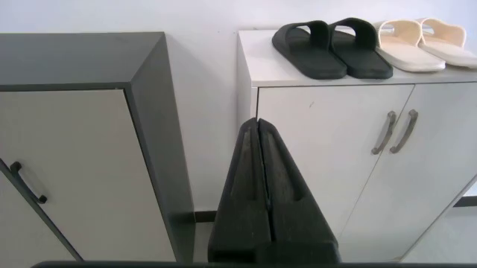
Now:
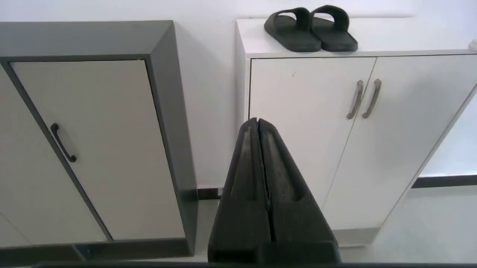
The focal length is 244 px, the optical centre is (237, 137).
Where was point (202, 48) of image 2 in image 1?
[199, 63]
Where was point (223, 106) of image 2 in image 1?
[223, 126]
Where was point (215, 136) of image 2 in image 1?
[214, 157]
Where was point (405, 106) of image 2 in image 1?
[443, 140]
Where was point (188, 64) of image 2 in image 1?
[183, 80]
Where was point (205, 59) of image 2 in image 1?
[202, 76]
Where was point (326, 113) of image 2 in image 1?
[347, 147]
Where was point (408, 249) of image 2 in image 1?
out of view
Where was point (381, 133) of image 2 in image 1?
[410, 168]
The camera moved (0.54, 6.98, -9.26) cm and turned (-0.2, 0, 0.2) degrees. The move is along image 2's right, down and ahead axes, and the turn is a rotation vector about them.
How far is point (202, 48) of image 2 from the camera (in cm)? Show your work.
Match in image 1: (199, 63)
Lens distortion: small
Corrected for the turn = (199, 63) rotated by (0.2, 0, -0.2) degrees = (199, 62)
Disparity in y = 62 − 48 = 14 px
Pixels from centre = 62 − 137 = -75 px
Depth = (focal length × move down − pixels from centre × move ahead) / disparity = (244 × 6.98 − (-75) × (-9.26)) / 14 = (1703.12 − 694.5) / 14 = 1008.62 / 14 = 72.0 cm
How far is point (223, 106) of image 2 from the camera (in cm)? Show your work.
Match in image 1: (223, 126)
Lens distortion: small
Corrected for the turn = (223, 126) rotated by (0.2, 0, -0.2) degrees = (223, 125)
Disparity in y = 125 − 106 = 19 px
Pixels from centre = 125 − 137 = -12 px
Depth = (focal length × move down − pixels from centre × move ahead) / disparity = (244 × 6.98 − (-12) × (-9.26)) / 19 = (1703.12 − 111.12) / 19 = 1592 / 19 = 83.8 cm
